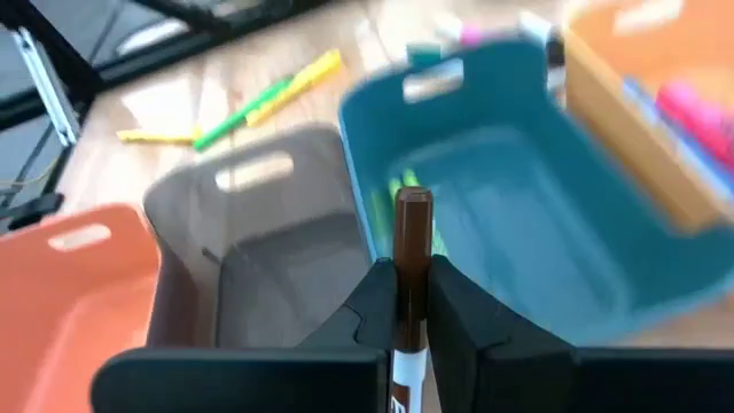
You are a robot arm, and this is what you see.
[request] Relative to the camera, is the brown marker at (410, 270) nearer than the grey bin at (270, 270)? Return a boolean.
[reply] true
[request] What's the straight distance from the grey bin at (270, 270) over to the brown marker at (410, 270)?
[reply] 0.210 m
[request] Give the depth of the point at (559, 191) relative to the camera.
[reply] 0.258 m
[request] From the teal bin at (539, 248), how far is the point at (208, 255)?
[reply] 0.244 m
